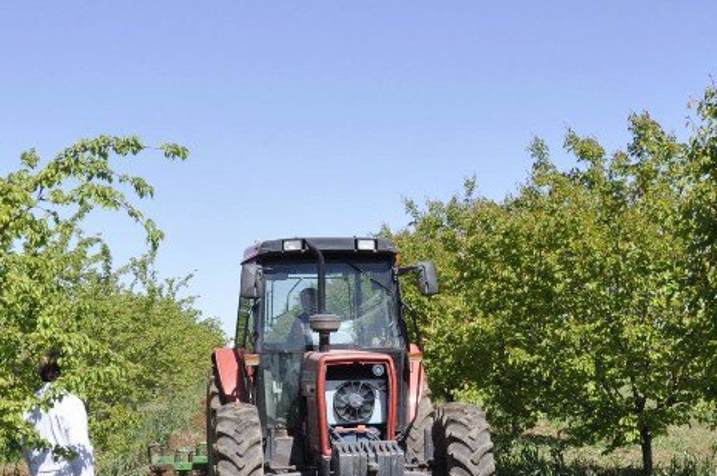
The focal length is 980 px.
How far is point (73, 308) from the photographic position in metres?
6.17

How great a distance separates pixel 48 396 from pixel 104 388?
3.05m

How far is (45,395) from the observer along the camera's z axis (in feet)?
18.2

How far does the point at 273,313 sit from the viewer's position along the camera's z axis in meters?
8.82

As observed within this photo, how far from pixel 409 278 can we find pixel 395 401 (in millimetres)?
6732

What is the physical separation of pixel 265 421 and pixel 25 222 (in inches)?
145

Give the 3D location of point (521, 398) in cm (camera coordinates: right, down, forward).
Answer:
(196, 194, 1174)

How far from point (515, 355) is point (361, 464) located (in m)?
4.13

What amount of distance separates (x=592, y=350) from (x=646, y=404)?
127 centimetres

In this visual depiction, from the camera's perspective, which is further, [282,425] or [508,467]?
[508,467]

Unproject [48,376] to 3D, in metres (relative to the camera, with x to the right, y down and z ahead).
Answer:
(-2.02, 0.90, 6.31)

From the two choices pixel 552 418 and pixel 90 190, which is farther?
pixel 552 418

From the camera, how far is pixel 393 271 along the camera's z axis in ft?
29.4

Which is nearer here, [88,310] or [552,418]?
[88,310]

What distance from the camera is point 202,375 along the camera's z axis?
28.9m

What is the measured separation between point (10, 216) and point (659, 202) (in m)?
6.18

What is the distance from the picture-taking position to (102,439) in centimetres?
1073

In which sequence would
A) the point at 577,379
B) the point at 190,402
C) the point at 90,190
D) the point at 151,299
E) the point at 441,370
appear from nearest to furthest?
1. the point at 90,190
2. the point at 577,379
3. the point at 441,370
4. the point at 151,299
5. the point at 190,402

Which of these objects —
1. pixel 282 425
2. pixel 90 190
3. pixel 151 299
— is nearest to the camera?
pixel 90 190

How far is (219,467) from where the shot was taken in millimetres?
7360

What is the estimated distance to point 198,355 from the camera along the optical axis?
24479 mm

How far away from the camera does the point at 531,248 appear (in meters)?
11.3

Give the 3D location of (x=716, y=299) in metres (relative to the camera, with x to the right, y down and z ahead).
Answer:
(2.52, 0.44, 6.99)
